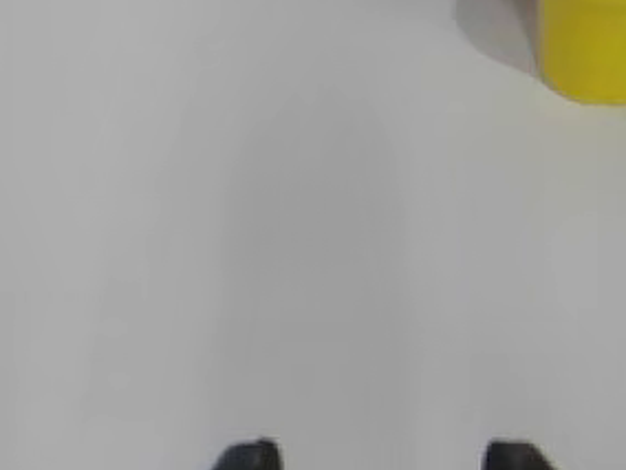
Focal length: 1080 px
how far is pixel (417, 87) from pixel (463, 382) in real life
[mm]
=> About 136 millimetres, straight-line.
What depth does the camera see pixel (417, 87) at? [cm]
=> It's 41.8 centimetres away.
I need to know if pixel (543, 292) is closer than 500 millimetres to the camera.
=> yes
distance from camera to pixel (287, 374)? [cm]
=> 33.7 centimetres, roughly.
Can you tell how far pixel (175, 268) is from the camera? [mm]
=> Pixel (175, 268) sits about 369 millimetres away.
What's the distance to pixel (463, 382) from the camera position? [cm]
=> I'd say 32.8 centimetres.
